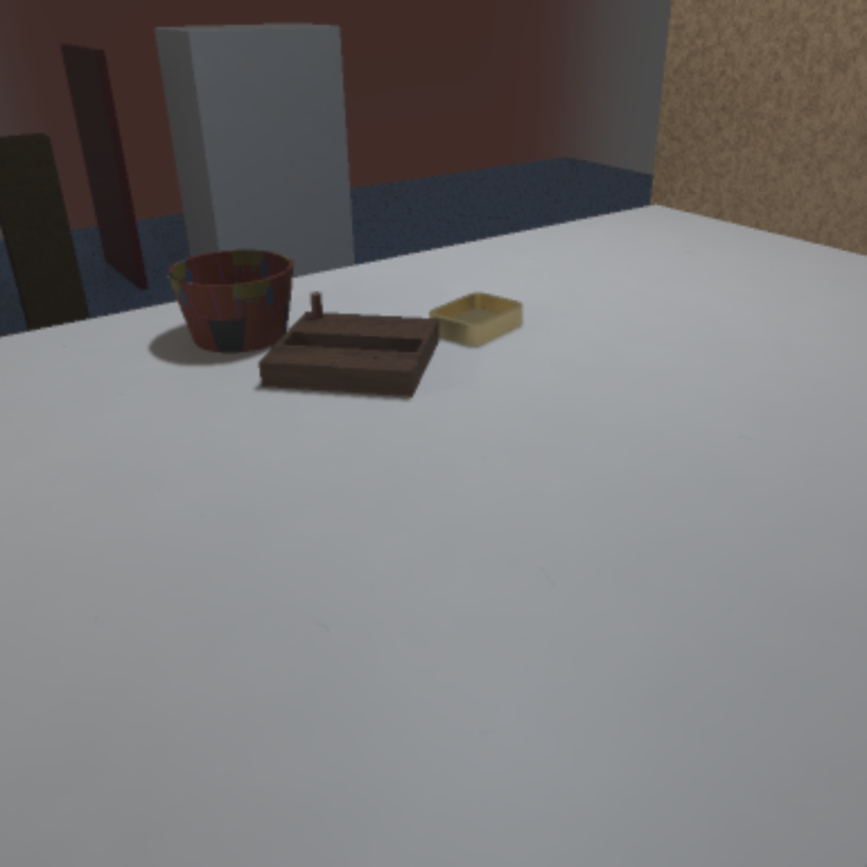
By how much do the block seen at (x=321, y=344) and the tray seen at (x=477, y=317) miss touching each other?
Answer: 8 mm
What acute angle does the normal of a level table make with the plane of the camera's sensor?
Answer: 28°
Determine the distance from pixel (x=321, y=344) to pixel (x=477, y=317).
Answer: 186 mm
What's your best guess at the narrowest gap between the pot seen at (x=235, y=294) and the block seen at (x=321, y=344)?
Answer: 15 mm
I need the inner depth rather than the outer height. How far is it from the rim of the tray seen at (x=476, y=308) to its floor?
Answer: 16 mm
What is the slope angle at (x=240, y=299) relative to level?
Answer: 81°
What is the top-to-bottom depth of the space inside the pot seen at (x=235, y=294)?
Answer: 74 mm
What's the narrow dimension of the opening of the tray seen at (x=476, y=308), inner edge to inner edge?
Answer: 59 mm
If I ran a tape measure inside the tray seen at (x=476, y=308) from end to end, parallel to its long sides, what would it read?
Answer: 80 mm
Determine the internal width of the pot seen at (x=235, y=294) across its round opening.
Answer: 118 mm
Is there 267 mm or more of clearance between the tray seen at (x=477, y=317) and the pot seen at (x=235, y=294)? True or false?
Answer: false
